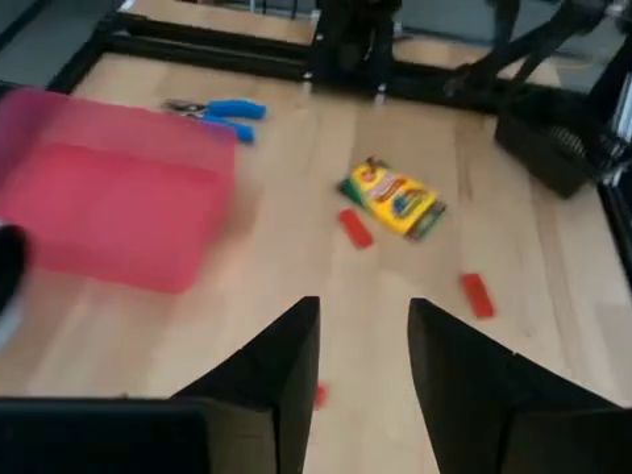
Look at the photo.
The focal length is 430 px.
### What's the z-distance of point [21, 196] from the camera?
47.0 cm

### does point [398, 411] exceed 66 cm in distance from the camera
no

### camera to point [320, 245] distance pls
46.5 cm

